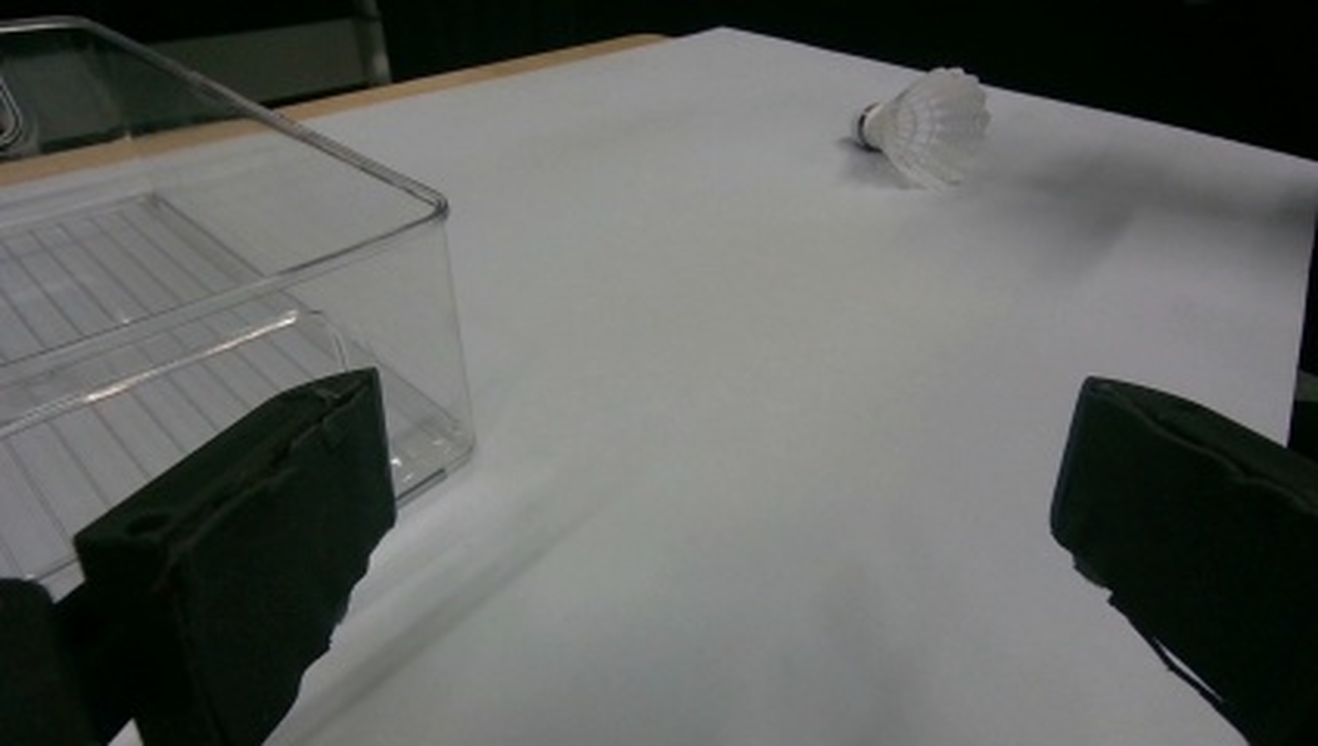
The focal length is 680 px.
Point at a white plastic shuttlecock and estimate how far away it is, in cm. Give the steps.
Position in the image: (927, 128)
Edges: (898, 96), (975, 154)
Apparent size = √((975 - 898)² + (154 - 96)²) = 96 px
True size ≈ 5.6 cm
Depth = focal length · true size / apparent size = 680 · 5.6 / 96 = 39.7 cm
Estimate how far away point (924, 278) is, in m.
0.30
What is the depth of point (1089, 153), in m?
0.45
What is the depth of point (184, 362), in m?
0.12
